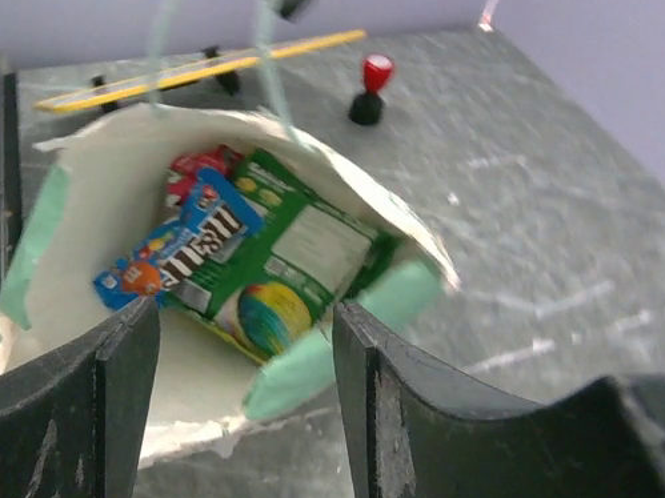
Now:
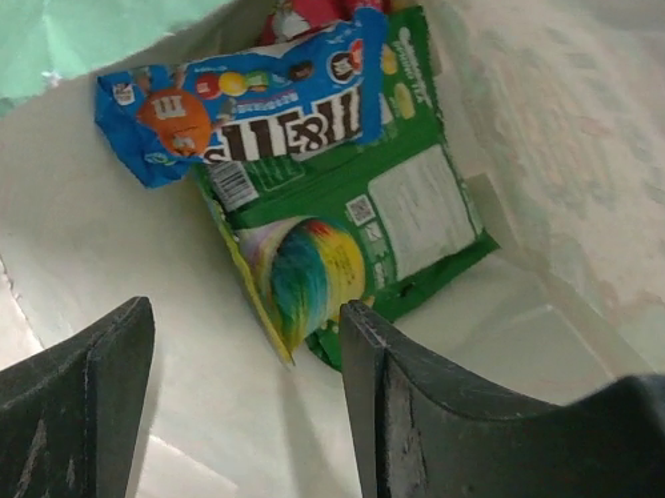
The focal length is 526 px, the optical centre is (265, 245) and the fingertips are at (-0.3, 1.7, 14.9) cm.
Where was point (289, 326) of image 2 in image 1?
[272, 354]
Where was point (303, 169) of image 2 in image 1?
[228, 265]
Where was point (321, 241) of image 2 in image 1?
[260, 295]
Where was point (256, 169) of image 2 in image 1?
[200, 279]
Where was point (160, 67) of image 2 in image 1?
[120, 259]
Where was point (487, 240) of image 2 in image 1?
[388, 237]
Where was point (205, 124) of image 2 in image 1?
[153, 270]
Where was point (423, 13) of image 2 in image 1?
[264, 150]
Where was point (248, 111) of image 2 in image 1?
[169, 251]
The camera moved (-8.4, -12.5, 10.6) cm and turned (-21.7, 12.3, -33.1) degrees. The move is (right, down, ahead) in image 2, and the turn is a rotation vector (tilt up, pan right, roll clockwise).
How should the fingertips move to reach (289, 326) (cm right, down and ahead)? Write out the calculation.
Match in image 1: (272, 354)
Lens distortion: small
With the camera's turn undone = (272, 354) rotated by (21.7, -12.3, 33.1) degrees = (158, 116)
Parallax in y = 116 − 326 = -210 px
Pixels from centre = 116 − 245 = -129 px
Depth = (focal length × move down − pixels from centre × move ahead) / parallax = (526 × (-12.5) − (-129) × 10.6) / (-210) = (-6575 − (-1367.4)) / (-210) = -5207.6 / (-210) = 24.8 cm
Right of the camera = (x − centre x) × depth / focal length = (289 − 265) × 24.8 / 526 = 1.1 cm
Down from the camera = (y − centre y) × depth / focal length = (326 − 245) × 24.8 / 526 = 3.8 cm
From the fingertips = (right, down, depth) − fingertips = (1.1, 3.8, 24.8) − (-0.3, 1.7, 14.9) = (1.4, 2.1, 9.9) cm
Between the fingers? no
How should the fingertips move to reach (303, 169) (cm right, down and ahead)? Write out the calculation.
Match in image 1: (228, 265)
Lens distortion: small
With the camera's turn undone = (228, 265) rotated by (21.7, -12.3, 33.1) degrees = (165, 5)
Parallax in y = 5 − 169 = -164 px
Pixels from centre = 5 − 245 = -240 px
Depth = (focal length × move down − pixels from centre × move ahead) / parallax = (526 × (-12.5) − (-240) × 10.6) / (-164) = (-6575 − (-2544)) / (-164) = -4031 / (-164) = 24.6 cm
Right of the camera = (x − centre x) × depth / focal length = (303 − 265) × 24.6 / 526 = 1.8 cm
Down from the camera = (y − centre y) × depth / focal length = (169 − 245) × 24.6 / 526 = -3.6 cm
From the fingertips = (right, down, depth) − fingertips = (1.8, -3.6, 24.6) − (-0.3, 1.7, 14.9) = (2.1, -5.3, 9.7) cm
Between the fingers? no
